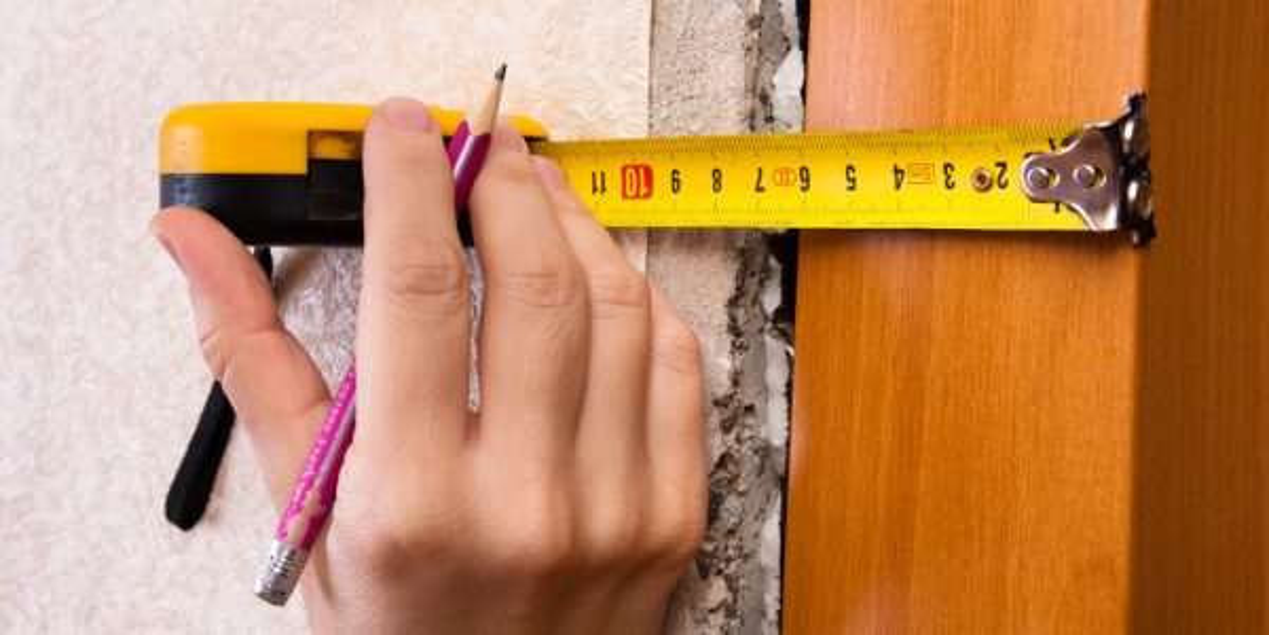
[request] Wider than 0.049 m? I mean the silver clip.
[reply] no
